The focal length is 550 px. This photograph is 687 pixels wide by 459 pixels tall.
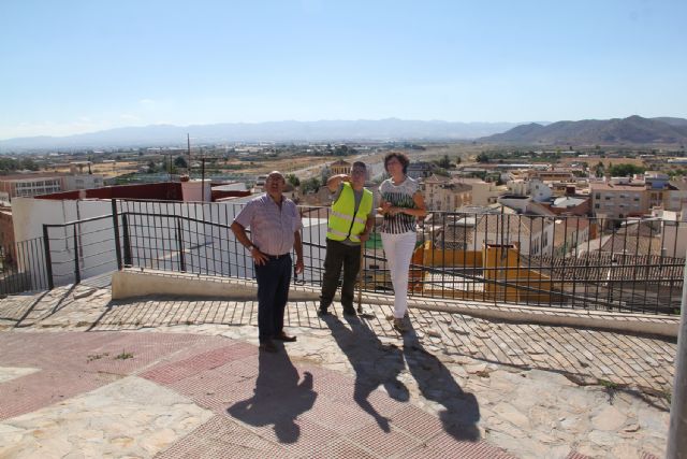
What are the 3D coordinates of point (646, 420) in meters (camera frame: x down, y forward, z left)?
(1.32, 3.82, -2.09)

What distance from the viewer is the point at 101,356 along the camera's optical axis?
15.7ft

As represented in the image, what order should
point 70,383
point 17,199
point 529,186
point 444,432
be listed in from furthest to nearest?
point 529,186, point 17,199, point 70,383, point 444,432

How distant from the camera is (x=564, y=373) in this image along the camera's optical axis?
4.49 meters

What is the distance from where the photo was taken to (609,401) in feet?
13.4

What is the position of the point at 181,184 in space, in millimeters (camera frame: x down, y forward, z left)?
(-1428, 17516, 5119)

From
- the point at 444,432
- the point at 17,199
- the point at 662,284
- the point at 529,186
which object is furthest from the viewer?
the point at 529,186

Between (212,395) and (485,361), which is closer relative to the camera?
(212,395)

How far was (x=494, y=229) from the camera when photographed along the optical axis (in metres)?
16.9

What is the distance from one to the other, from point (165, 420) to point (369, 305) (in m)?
3.08

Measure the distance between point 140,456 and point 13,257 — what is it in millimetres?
19520

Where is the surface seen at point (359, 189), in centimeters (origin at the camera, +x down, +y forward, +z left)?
(-38, 525, -15)

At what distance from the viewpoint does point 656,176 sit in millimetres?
64312

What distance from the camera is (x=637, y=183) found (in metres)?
63.0

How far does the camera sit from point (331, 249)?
548 cm

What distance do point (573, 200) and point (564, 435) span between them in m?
54.0

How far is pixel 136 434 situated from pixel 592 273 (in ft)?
36.7

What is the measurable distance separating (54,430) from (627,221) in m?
6.42

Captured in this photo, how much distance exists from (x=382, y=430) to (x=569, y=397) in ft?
5.11

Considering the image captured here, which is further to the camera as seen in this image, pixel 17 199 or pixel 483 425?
pixel 17 199

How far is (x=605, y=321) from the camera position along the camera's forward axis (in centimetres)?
560

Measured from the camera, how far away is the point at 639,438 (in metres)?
3.60
